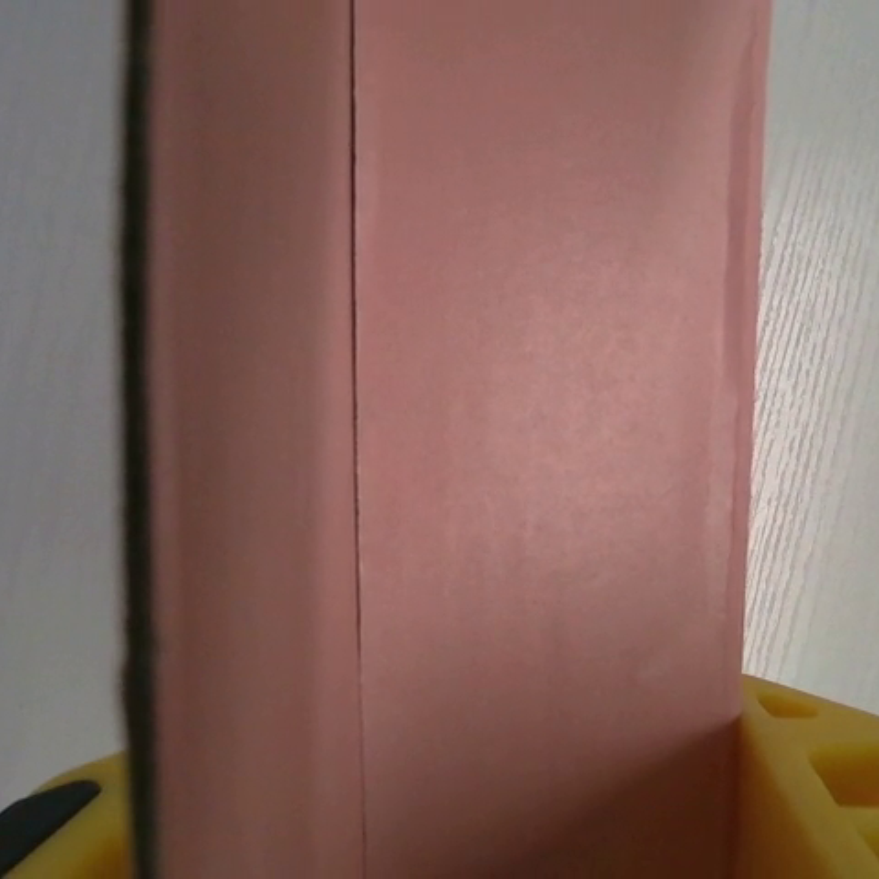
Say how far the tool tip is from the paper box at (537, 440). Measure in mm. Answer in a sentence.
=> Distance from the claw tips to the paper box at (537, 440) is estimated at 43 mm.
